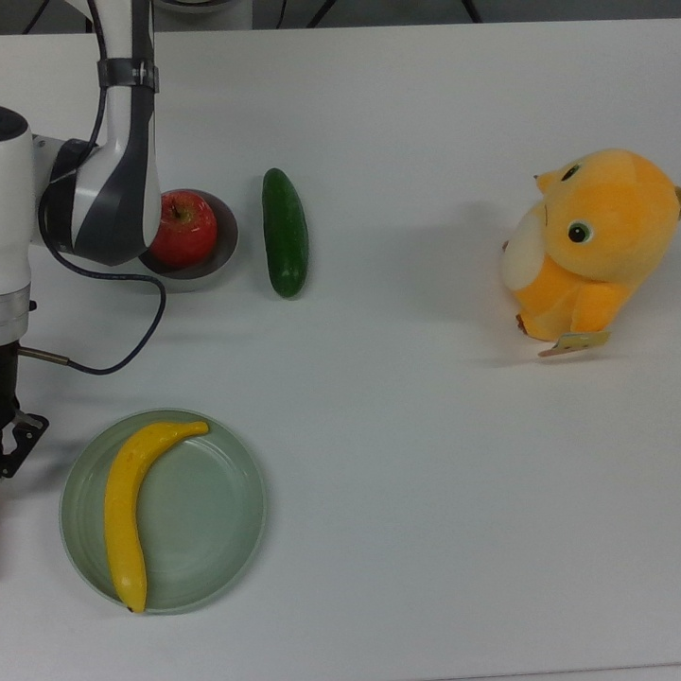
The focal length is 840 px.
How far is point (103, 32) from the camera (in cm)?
69.9
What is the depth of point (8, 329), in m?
0.69
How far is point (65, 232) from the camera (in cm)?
71.8
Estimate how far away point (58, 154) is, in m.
0.71
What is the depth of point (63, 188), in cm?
70.2
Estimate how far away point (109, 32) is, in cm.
69.4
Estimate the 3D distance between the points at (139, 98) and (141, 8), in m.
0.07
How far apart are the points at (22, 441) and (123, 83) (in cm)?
32.0
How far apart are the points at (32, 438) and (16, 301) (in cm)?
13.1
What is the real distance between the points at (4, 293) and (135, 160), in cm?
15.6
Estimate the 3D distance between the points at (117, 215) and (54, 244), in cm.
7.3
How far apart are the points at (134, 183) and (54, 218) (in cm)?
7.4
